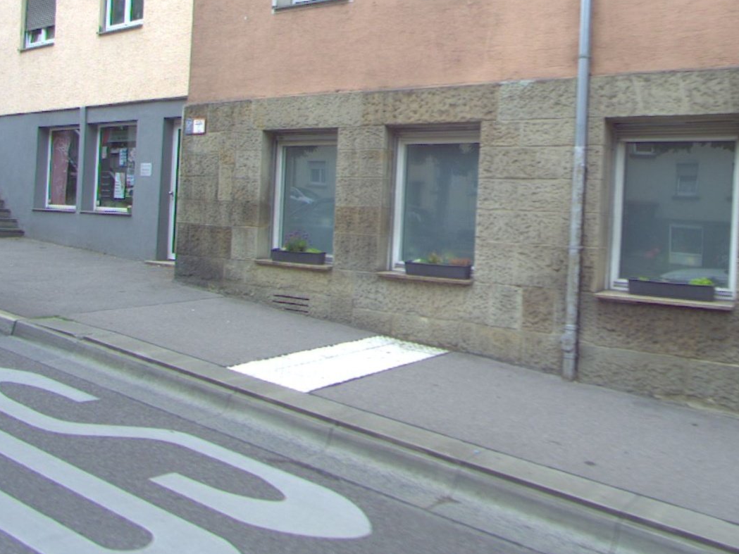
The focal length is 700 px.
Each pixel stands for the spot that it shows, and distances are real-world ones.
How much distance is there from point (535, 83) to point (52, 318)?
17.2ft

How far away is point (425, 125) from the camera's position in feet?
23.8

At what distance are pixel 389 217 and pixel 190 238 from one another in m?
3.15

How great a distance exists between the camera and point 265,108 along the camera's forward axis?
8.66 meters

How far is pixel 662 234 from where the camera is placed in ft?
19.7

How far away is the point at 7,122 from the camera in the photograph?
49.6 feet

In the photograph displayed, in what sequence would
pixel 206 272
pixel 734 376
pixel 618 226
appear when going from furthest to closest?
1. pixel 206 272
2. pixel 618 226
3. pixel 734 376

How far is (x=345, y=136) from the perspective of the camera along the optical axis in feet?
25.8

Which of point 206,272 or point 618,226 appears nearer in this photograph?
point 618,226

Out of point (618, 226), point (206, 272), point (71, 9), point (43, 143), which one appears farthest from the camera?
point (43, 143)

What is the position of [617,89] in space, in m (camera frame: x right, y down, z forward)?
(2.19, -1.60, 5.85)

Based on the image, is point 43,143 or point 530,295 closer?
point 530,295

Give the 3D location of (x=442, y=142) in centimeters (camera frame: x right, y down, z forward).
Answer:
(78, -139, 737)

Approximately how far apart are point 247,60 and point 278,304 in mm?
2980

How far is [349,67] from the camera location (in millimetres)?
7902

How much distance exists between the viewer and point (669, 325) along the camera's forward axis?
5.65 m

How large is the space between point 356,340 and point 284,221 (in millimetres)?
2296

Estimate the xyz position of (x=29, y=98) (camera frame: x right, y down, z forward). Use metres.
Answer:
(-6.38, -3.30, 14.39)

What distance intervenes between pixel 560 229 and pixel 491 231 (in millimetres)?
735

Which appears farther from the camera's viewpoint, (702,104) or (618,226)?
(618,226)

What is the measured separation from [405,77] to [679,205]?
3.17 m

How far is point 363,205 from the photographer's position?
7722mm

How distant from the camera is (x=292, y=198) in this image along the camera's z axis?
352 inches
